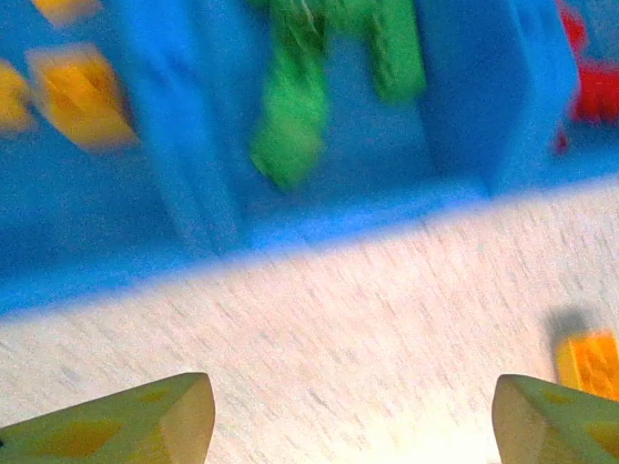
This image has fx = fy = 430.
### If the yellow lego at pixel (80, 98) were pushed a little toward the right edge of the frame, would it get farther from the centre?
No.

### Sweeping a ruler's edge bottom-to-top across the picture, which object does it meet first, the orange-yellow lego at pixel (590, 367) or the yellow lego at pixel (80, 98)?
The orange-yellow lego.

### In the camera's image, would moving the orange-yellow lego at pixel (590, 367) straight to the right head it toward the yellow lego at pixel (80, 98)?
No.

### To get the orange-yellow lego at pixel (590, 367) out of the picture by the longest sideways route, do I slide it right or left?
Left.

